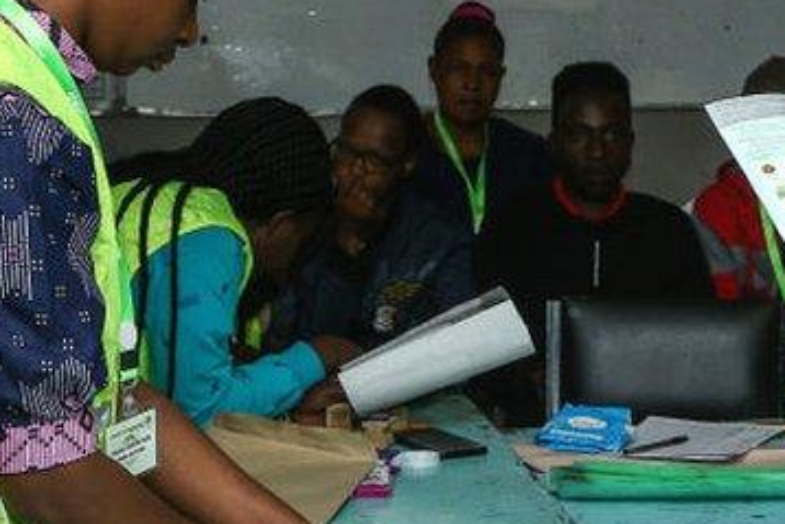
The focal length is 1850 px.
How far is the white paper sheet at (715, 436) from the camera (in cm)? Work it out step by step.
Endpoints: (633, 427), (780, 435)
Actual size ≈ 22.0 cm
Apparent size = sqrt((780 - 633)^2 + (435 - 427)^2) = 147 px
Distance = focal length * actual size / apparent size = 1850 * 22.0 / 147 = 276.9 cm
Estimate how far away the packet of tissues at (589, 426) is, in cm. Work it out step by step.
Endpoints: (540, 429), (633, 431)
Actual size ≈ 14.2 cm
Apparent size = sqrt((633 - 540)^2 + (431 - 429)^2) = 93 px
Distance = focal length * actual size / apparent size = 1850 * 14.2 / 93 = 282.5 cm
